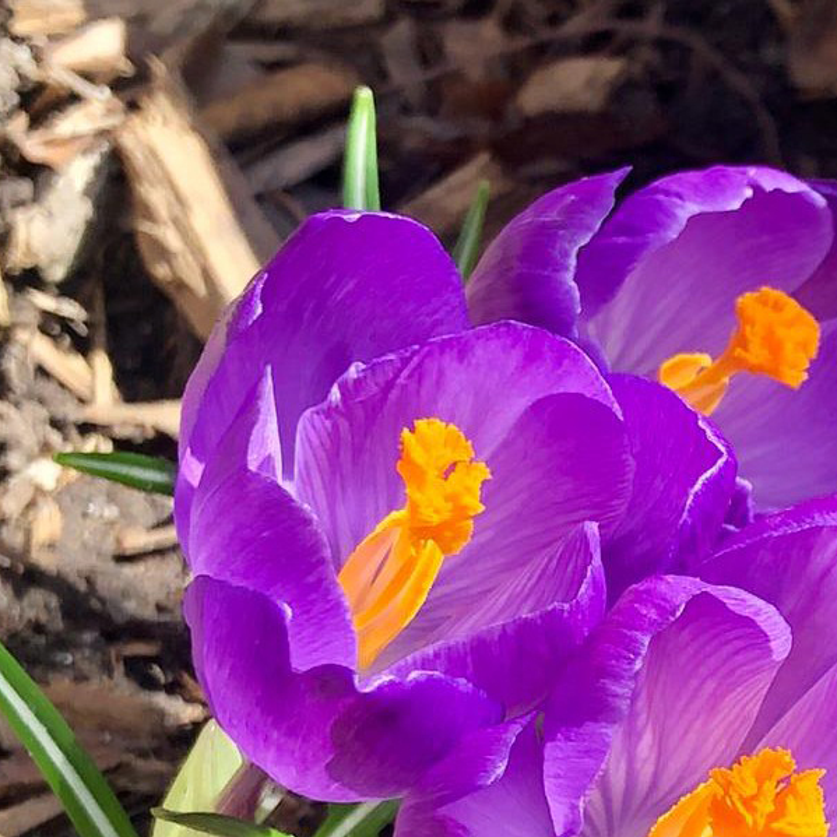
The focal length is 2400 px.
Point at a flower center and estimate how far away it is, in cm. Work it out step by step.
Position in the image: (412, 535)
Endpoints: (357, 664), (461, 431)
Size in pixels = √((461 − 357)² + (664 − 431)²) = 255 px
True size ≈ 1.4 cm
Distance from the camera = focal length × true size / size in pixels = 2400 × 1.4 / 255 = 13.2 cm
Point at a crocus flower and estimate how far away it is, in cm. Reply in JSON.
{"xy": [748, 832], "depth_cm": 13.6}
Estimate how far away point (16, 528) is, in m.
0.19
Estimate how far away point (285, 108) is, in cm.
21.9
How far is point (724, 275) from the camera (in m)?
0.17
